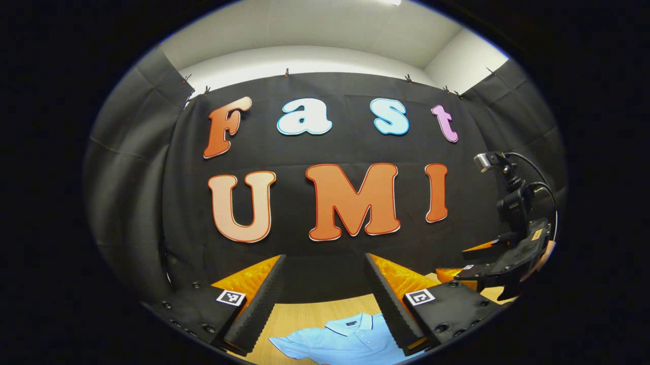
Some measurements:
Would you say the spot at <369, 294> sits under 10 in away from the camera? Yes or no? no
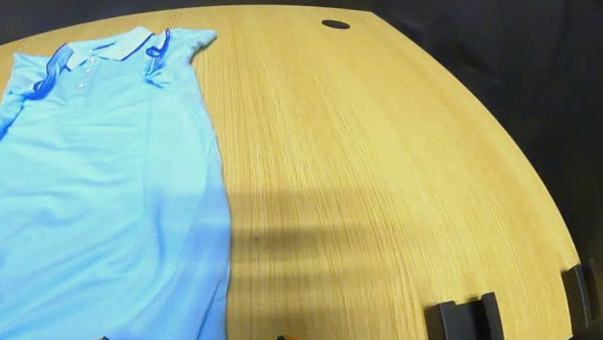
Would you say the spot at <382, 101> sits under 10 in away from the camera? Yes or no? no
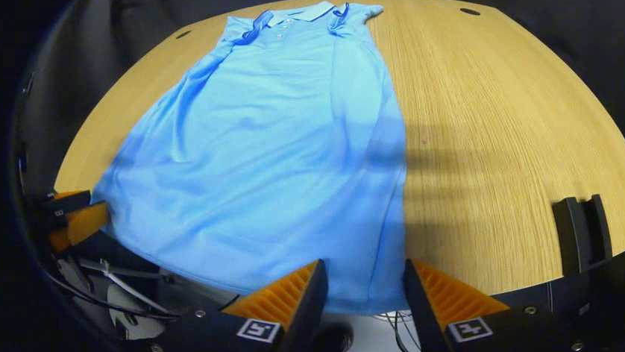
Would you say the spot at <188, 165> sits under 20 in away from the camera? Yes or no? yes
